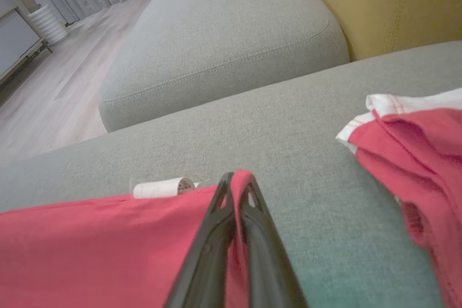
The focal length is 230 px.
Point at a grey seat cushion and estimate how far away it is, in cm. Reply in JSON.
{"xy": [231, 35], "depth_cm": 44.1}
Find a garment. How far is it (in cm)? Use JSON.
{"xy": [439, 144], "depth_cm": 10.8}
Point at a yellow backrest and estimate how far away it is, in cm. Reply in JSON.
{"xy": [398, 13], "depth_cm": 31.8}
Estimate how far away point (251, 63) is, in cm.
41.6
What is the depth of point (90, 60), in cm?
181.6
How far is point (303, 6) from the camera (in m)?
0.448
